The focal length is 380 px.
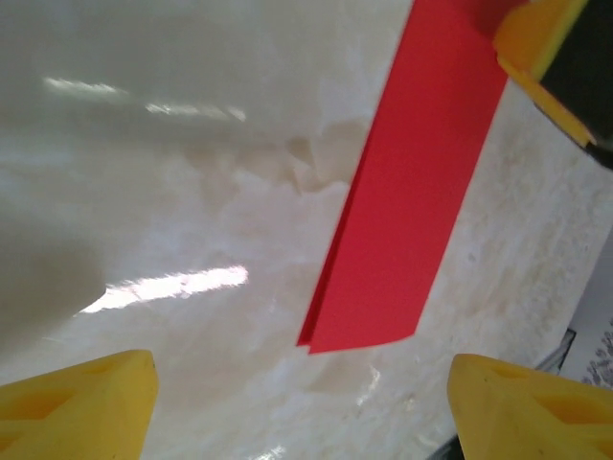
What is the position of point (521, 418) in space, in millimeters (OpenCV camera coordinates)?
(39, 32, 65)

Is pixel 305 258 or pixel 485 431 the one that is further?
pixel 305 258

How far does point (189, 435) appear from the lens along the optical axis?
148 mm

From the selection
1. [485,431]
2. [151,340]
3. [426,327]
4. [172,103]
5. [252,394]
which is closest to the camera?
[485,431]

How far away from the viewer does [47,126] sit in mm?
86

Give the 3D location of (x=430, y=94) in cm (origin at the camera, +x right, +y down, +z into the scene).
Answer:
(5.8, -6.2, 16.8)

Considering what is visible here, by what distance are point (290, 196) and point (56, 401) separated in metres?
0.09

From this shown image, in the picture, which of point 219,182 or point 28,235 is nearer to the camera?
point 28,235

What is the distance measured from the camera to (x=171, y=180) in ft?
0.36

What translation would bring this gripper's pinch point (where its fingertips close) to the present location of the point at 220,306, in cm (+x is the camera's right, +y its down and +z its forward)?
(-2.9, -0.8, 4.2)

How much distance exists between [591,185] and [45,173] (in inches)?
18.64

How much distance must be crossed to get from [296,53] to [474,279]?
0.22 metres

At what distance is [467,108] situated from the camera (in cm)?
19.1

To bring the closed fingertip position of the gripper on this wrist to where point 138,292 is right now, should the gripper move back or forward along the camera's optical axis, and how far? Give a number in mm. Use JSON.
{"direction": "forward", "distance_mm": 20}

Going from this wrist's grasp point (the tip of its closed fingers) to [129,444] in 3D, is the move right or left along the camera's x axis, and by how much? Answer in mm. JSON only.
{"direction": "left", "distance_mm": 38}

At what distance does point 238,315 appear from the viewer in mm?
143

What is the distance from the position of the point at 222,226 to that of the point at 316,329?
7.6cm

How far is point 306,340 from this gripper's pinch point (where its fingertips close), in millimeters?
81

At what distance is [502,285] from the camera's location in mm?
319

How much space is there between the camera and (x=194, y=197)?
11.5 centimetres

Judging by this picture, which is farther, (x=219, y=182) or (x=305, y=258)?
(x=305, y=258)

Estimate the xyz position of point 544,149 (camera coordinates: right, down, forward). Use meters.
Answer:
(0.179, -0.062, 0.274)

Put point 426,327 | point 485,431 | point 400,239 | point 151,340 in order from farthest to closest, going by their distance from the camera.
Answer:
1. point 426,327
2. point 400,239
3. point 151,340
4. point 485,431

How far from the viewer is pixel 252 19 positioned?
107 mm

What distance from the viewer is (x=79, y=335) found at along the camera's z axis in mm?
108

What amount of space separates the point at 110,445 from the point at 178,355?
0.192 ft

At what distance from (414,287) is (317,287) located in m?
0.08
